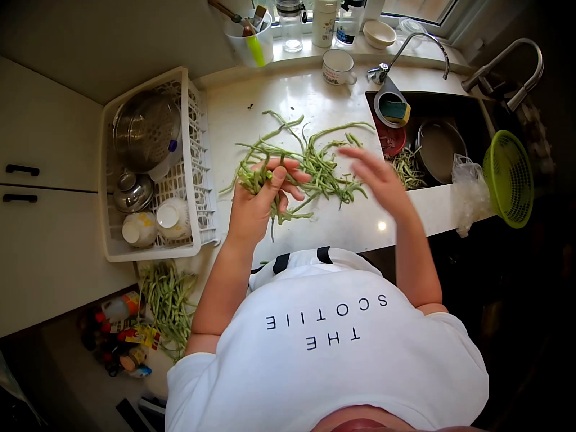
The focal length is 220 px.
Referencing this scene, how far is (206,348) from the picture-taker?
0.996 ft

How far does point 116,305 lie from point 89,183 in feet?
1.328

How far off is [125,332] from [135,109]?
79.3 cm

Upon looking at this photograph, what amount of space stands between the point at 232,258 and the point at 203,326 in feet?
0.475

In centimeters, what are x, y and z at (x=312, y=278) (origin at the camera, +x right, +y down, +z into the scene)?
(3.4, 8.5, 29.1)

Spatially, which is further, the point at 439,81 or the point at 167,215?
the point at 439,81

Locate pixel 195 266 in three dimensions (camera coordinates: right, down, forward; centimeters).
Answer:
(-28.0, 15.5, 61.7)

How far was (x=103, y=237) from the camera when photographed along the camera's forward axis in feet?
1.597

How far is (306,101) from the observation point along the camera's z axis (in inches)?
23.67

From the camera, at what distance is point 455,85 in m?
0.567

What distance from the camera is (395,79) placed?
1.882ft

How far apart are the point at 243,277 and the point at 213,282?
0.173 ft

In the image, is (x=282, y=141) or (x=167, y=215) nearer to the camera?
(x=167, y=215)

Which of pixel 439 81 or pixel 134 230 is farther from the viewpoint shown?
pixel 439 81

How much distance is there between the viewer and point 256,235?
30.1 centimetres

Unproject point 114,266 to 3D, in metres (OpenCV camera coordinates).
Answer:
(-0.593, 0.179, 0.570)

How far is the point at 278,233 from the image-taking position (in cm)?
60.0

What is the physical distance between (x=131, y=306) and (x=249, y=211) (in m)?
0.611

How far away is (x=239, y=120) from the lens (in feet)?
1.974

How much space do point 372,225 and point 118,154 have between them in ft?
2.603

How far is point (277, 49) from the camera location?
0.536 meters
